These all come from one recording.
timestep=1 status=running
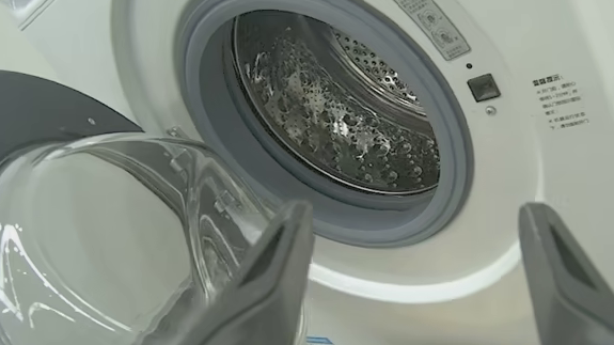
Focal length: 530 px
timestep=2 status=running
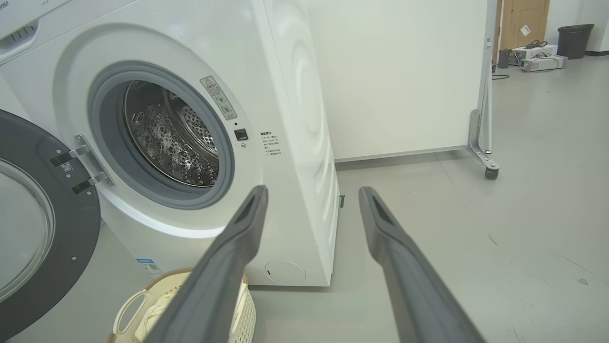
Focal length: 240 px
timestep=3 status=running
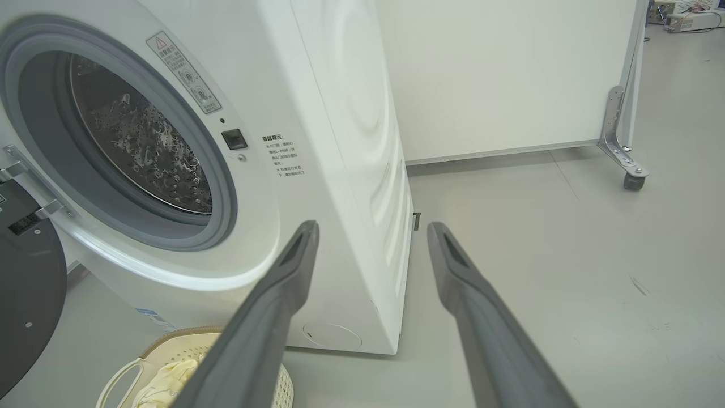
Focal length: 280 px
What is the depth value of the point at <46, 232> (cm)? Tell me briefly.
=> Around 41.4 cm.
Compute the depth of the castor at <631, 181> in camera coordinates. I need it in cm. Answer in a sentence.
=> It's 67.8 cm away.
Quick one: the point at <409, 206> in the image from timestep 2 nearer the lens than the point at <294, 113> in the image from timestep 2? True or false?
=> False
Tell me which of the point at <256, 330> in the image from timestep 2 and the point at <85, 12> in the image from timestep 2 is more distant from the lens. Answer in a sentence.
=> I'd go with the point at <256, 330> in the image from timestep 2.
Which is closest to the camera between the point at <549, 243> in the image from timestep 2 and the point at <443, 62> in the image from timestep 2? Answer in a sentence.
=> The closer one is the point at <549, 243> in the image from timestep 2.
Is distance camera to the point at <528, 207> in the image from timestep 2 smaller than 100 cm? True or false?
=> True
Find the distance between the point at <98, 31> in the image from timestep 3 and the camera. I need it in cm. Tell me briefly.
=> Somewhere near 25.1 cm.
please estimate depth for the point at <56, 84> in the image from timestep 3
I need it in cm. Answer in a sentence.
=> The point at <56, 84> in the image from timestep 3 sits about 35.7 cm away.
